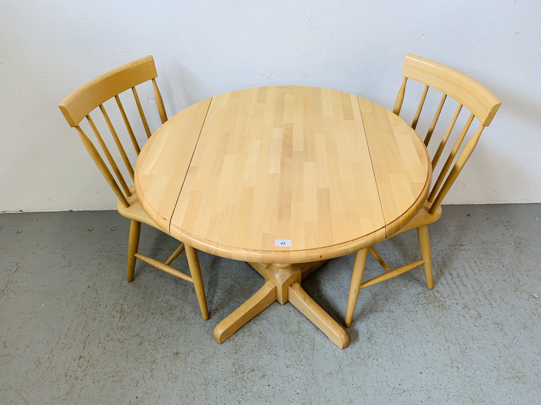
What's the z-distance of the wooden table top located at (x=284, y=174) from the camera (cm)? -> It's 129.4 centimetres away.
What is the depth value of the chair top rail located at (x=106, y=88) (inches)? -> It's 58.3 inches away.
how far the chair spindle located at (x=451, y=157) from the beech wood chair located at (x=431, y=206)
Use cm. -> 18.9 centimetres
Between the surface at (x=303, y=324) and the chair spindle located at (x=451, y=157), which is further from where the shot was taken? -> Looks like the surface at (x=303, y=324).
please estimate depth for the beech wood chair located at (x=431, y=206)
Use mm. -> Roughly 1519 millimetres.
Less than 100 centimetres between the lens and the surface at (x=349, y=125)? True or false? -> False
